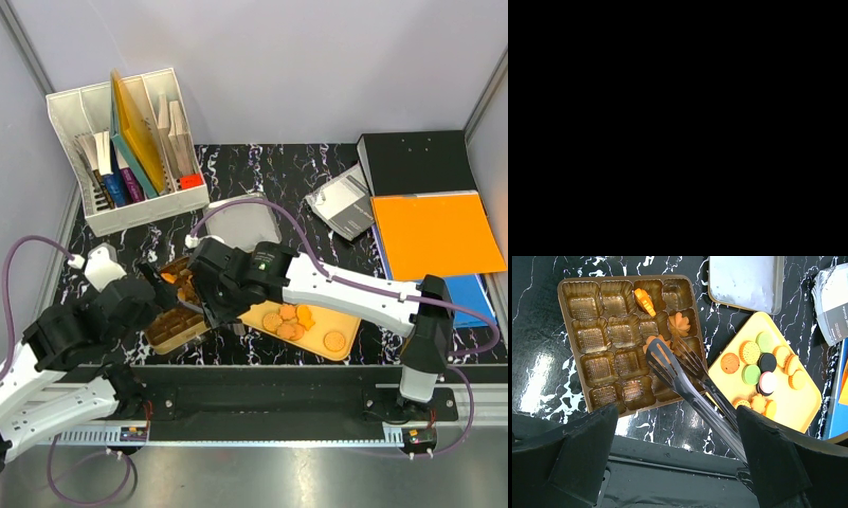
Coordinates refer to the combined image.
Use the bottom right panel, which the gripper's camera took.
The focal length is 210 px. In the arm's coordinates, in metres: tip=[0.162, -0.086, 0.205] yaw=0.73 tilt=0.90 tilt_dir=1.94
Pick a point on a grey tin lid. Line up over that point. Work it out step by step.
Grey tin lid: pixel (743, 283)
Where the gripper would land: (631, 391)
Gap right in the image ≈ 0.225 m
Gap up in the image ≈ 0.213 m
Image right, in the arm's axes = (cos(yaw), sin(yaw)) = (cos(0.73), sin(0.73)) = (0.745, 0.667)
Image up, in the arm's axes = (-sin(yaw), cos(yaw)) = (-0.667, 0.745)
Move = gap right · image right + gap up · image up = 0.225 · (0.745, 0.667) + 0.213 · (-0.667, 0.745) = (0.026, 0.309) m
New position = tip + move = (0.162, -0.086) + (0.026, 0.309) = (0.188, 0.223) m
Distance to move = √(0.026² + 0.309²) = 0.310 m
Already lined up (within 0.02 m)? 0.310 ≥ 0.02, so no
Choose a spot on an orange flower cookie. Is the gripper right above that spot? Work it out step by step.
Orange flower cookie: pixel (679, 323)
Where the gripper would land: (631, 391)
Gap right in the image ≈ 0.068 m
Gap up in the image ≈ 0.104 m
Image right, in the arm's axes = (cos(yaw), sin(yaw)) = (cos(0.73), sin(0.73)) = (0.745, 0.667)
Image up, in the arm's axes = (-sin(yaw), cos(yaw)) = (-0.667, 0.745)
Move = gap right · image right + gap up · image up = 0.068 · (0.745, 0.667) + 0.104 · (-0.667, 0.745) = (-0.019, 0.123) m
New position = tip + move = (0.162, -0.086) + (-0.019, 0.123) = (0.143, 0.037) m
Distance to move = √((-0.019)² + 0.123²) = 0.124 m
Lined up (within 0.02 m)? 0.124 ≥ 0.02, so no
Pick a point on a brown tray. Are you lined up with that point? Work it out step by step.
Brown tray: pixel (562, 287)
Where the gripper would land: (631, 391)
Gap right in the image ≈ -0.088 m
Gap up in the image ≈ 0.126 m
Image right, in the arm's axes = (cos(yaw), sin(yaw)) = (cos(0.73), sin(0.73)) = (0.745, 0.667)
Image up, in the arm's axes = (-sin(yaw), cos(yaw)) = (-0.667, 0.745)
Move = gap right · image right + gap up · image up = -0.088 · (0.745, 0.667) + 0.126 · (-0.667, 0.745) = (-0.150, 0.035) m
New position = tip + move = (0.162, -0.086) + (-0.150, 0.035) = (0.012, -0.051) m
Distance to move = √((-0.150)² + 0.035²) = 0.154 m
Lined up (within 0.02 m)? 0.154 ≥ 0.02, so no
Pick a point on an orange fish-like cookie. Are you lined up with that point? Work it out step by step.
Orange fish-like cookie: pixel (644, 301)
Where the gripper would land: (631, 391)
Gap right in the image ≈ 0.007 m
Gap up in the image ≈ 0.121 m
Image right, in the arm's axes = (cos(yaw), sin(yaw)) = (cos(0.73), sin(0.73)) = (0.745, 0.667)
Image up, in the arm's axes = (-sin(yaw), cos(yaw)) = (-0.667, 0.745)
Move = gap right · image right + gap up · image up = 0.007 · (0.745, 0.667) + 0.121 · (-0.667, 0.745) = (-0.075, 0.095) m
New position = tip + move = (0.162, -0.086) + (-0.075, 0.095) = (0.087, 0.009) m
Distance to move = √((-0.075)² + 0.095²) = 0.121 m
Lined up (within 0.02 m)? 0.121 ≥ 0.02, so no
